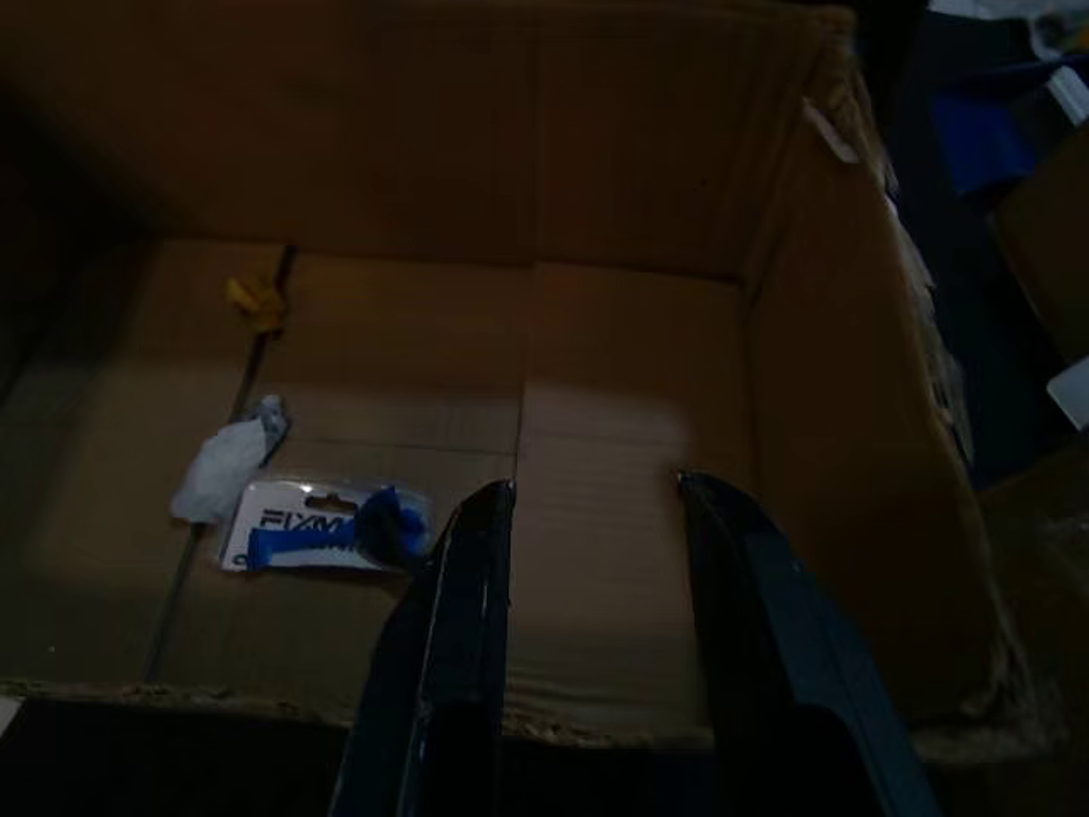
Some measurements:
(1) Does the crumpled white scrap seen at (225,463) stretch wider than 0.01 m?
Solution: Yep
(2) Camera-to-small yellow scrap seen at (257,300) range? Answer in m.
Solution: I'd estimate 0.403 m.
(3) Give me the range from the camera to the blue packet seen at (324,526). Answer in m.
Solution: Its depth is about 0.345 m.
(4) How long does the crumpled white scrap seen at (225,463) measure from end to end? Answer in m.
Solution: My estimate is 0.079 m.
